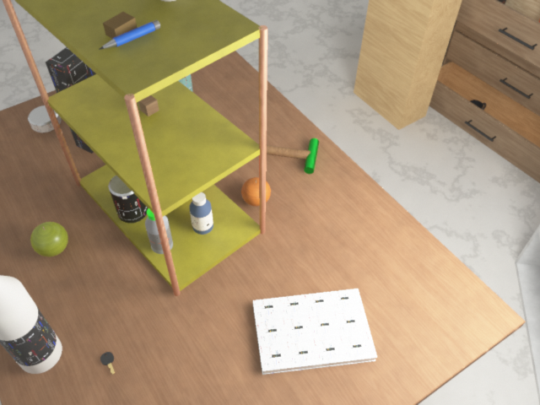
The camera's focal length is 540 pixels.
- nearest pick (the key seen at [108, 360], the can seen at [41, 120]): The key.
- distance camera to the block seen at [119, 24]: 2.7 ft.
- point [237, 232] compared to point [252, 122], nearer: Point [237, 232].
- point [111, 283] distance from viewpoint: 4.0 ft.
- point [225, 128] range from camera: 3.7 ft.
